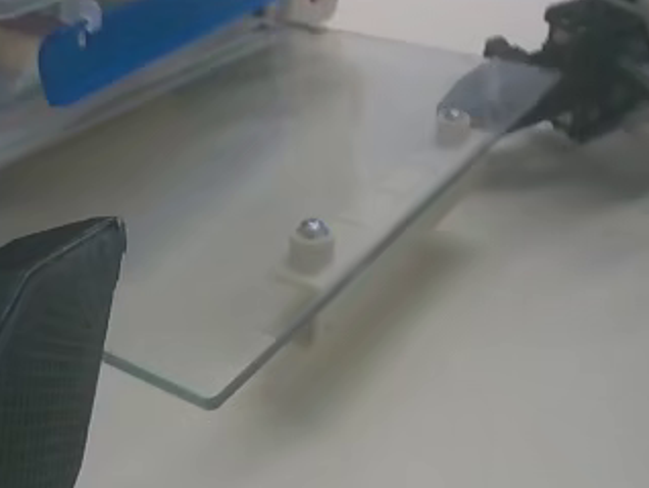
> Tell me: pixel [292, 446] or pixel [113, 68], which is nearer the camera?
pixel [292, 446]
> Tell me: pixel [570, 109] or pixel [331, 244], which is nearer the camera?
pixel [331, 244]
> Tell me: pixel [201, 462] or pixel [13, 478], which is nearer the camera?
pixel [13, 478]
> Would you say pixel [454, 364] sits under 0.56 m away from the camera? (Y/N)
Y
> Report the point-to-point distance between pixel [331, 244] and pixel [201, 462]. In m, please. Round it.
0.09
